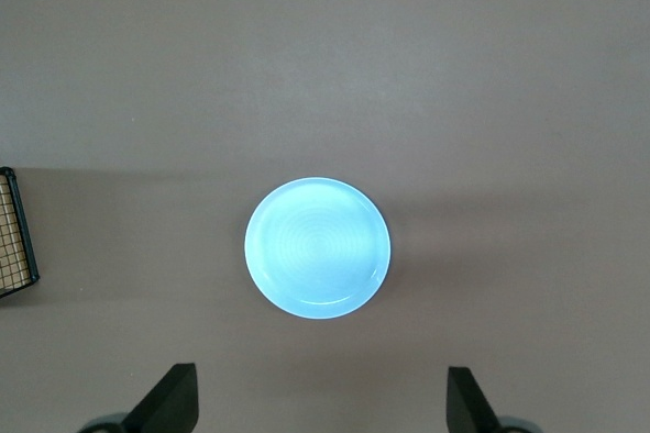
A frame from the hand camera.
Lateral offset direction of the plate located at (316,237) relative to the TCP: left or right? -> Left.
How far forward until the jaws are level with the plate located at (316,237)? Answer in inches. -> 15.2 in.
